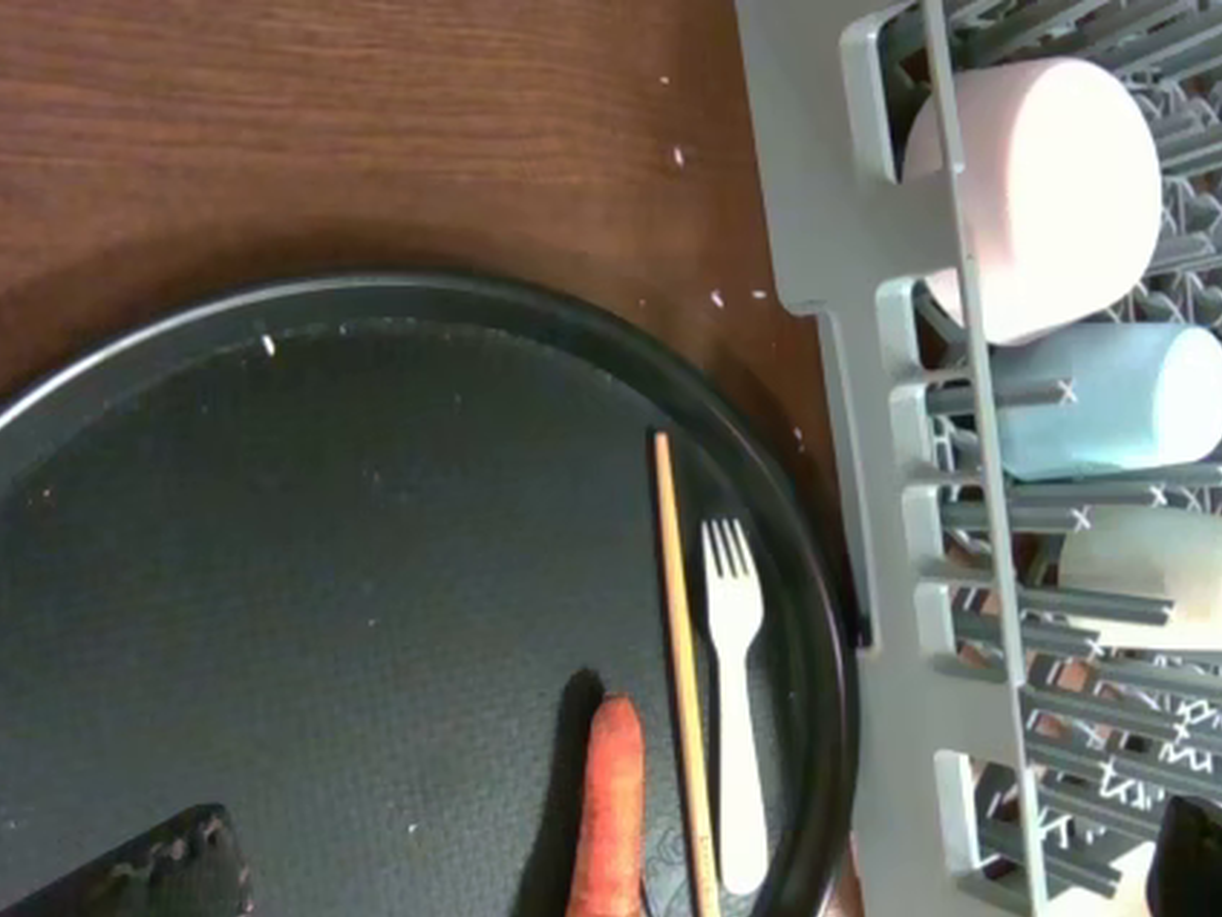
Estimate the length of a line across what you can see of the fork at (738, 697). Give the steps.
True size ≈ 16.0 cm
Endpoints: (731, 519), (746, 891)
Size in pixels = √((746 − 731)² + (891 − 519)²) = 372 px
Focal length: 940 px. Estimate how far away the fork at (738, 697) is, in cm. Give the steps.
Depth = focal length × true size / size in pixels = 940 × 16.0 / 372 = 40.4 cm
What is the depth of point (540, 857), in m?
0.361
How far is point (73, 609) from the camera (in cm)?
28.2
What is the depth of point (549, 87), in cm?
35.7
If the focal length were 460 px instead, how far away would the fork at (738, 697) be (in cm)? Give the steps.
Depth = focal length × true size / size in pixels = 460 × 16.0 / 372 = 19.8 cm
